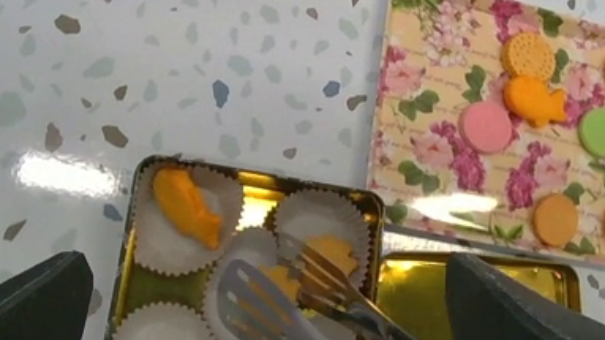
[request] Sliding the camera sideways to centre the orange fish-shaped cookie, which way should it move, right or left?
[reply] Left
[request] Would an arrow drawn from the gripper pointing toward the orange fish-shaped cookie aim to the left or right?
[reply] Left
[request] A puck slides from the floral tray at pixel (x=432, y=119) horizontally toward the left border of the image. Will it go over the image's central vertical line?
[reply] Yes
